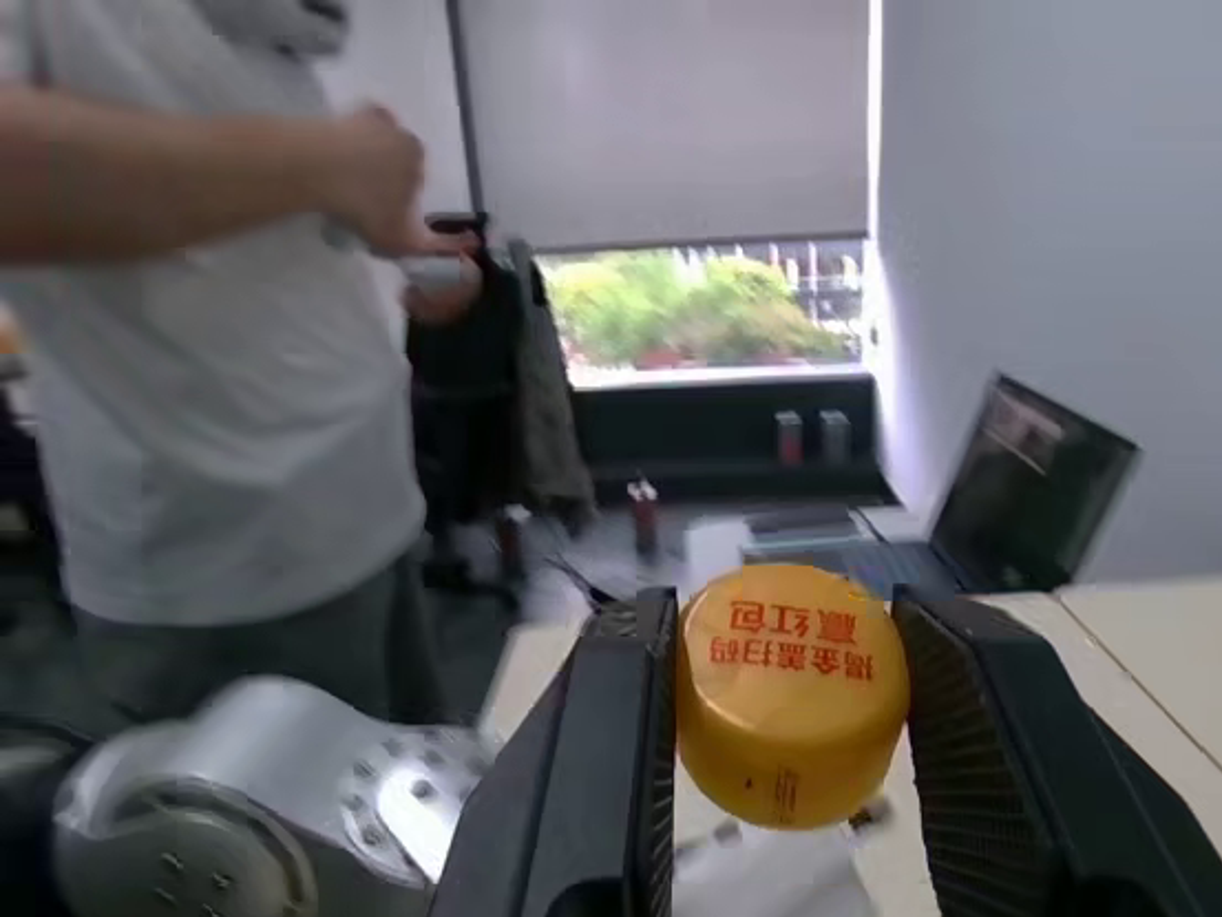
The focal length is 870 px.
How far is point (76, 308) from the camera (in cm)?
52.0
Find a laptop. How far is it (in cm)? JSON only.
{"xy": [1039, 480], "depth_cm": 92.4}
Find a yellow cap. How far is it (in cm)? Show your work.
Location: (792, 675)
Endpoints: (792, 566), (792, 827)
Span in the image = 827 − 566 = 261 px
True span ≈ 2.8 cm
Depth = focal length × true span ÷ span in the image = 870 × 2.8 ÷ 261 = 9.3 cm
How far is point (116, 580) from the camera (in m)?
0.616
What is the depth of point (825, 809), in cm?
9.2
